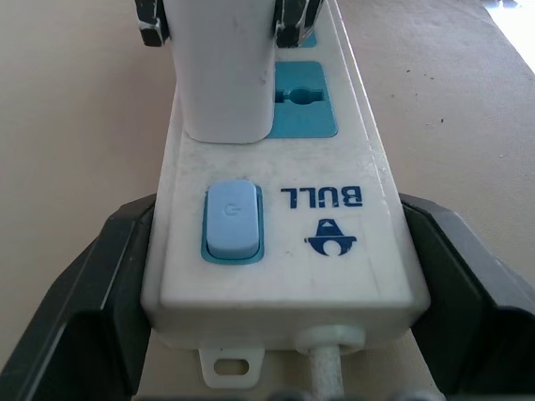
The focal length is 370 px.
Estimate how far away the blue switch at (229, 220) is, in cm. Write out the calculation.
True size ≈ 1.2 cm
Opposite edges: (204, 220), (261, 220)
Size in the image = 261 - 204 = 57 px
Distance = focal length * true size / size in the image = 370 * 1.2 / 57 = 7.8 cm
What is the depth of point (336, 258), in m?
0.076
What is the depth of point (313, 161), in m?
0.093
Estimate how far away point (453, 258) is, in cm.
6.8
